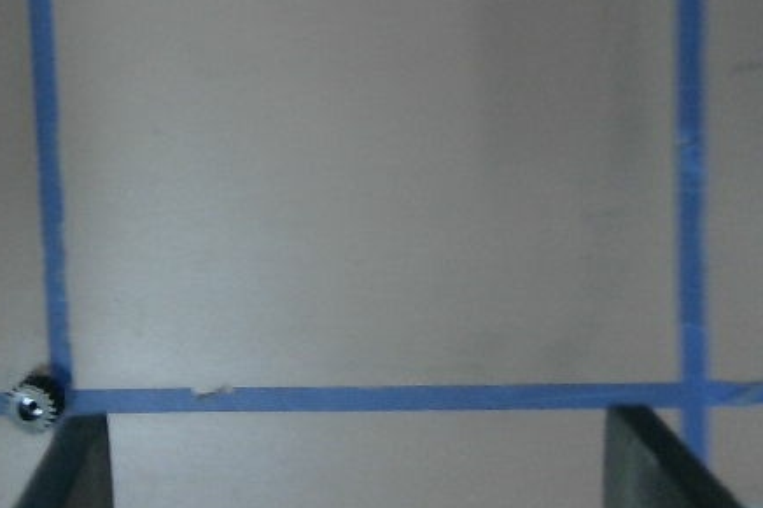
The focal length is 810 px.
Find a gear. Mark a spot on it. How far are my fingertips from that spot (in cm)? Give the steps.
Where the fingertips would meet: at (352, 426), depth ≈ 16.0 cm
Gear: at (34, 405), depth ≈ 33.4 cm
Ahead = object depth − fingertip depth = 33.4 − 16.0 = 17.4 cm
Right of the fingertips ≈ -11.8 cm
Down from the fingertips ≈ 5.4 cm
Total distance = √(ahead² + right² + down²) = √(17.4² + (-11.8)² + 5.4²) = 21.7 cm
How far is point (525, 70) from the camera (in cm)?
30.3
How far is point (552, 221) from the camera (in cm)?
30.6
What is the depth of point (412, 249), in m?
0.313
